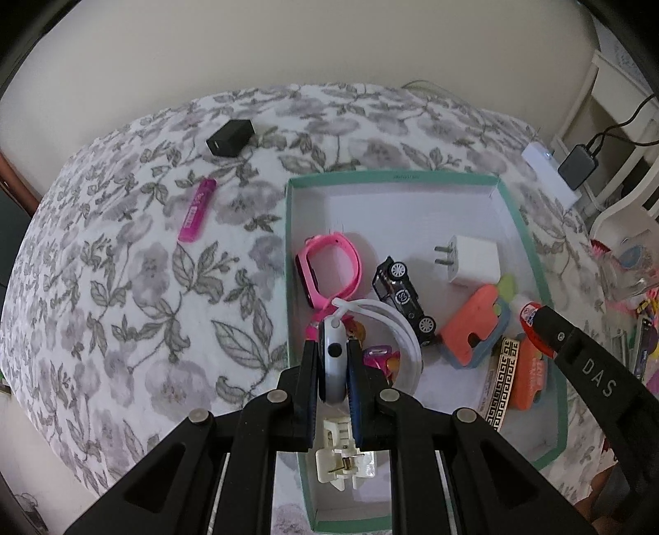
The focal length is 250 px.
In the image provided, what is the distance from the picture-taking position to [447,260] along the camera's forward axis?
21.3 cm

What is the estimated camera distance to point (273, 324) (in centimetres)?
20.6

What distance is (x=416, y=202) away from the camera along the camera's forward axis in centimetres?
24.2

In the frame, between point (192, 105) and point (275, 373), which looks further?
point (192, 105)

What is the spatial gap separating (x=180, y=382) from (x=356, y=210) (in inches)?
9.23

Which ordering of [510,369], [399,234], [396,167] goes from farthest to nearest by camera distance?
1. [396,167]
2. [399,234]
3. [510,369]

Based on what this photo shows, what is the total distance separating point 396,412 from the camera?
7.1 cm

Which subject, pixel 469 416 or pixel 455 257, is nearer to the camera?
pixel 469 416

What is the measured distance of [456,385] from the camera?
176 millimetres

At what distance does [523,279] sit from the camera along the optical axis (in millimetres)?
206

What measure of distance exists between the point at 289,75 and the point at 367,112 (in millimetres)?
200

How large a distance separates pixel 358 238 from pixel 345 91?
0.31 m

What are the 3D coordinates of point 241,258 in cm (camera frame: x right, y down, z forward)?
(-8.2, -2.3, 23.0)

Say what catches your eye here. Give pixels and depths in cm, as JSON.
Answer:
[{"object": "white watch", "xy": [335, 362], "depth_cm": 10.0}, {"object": "black cube", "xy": [230, 137], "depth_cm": 25.9}, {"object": "black toy car", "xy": [406, 301], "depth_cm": 17.3}, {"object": "white clip", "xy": [344, 461], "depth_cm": 12.5}, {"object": "pink tube", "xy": [198, 210], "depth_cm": 24.3}, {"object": "pink watch", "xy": [330, 268], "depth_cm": 21.9}]

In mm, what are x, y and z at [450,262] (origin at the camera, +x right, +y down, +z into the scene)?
(106, -18, 201)

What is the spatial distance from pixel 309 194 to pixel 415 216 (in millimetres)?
107

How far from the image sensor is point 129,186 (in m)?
0.29

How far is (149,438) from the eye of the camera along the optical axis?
165 mm
